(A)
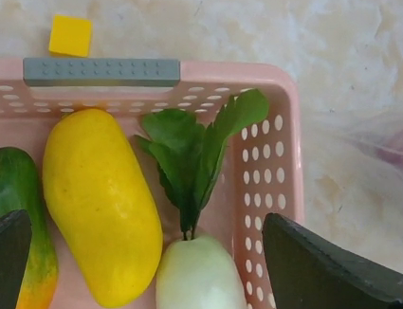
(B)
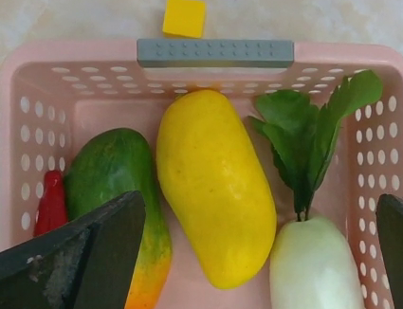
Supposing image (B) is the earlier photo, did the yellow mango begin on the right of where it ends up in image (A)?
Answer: Yes.
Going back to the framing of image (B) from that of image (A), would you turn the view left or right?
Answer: Left.
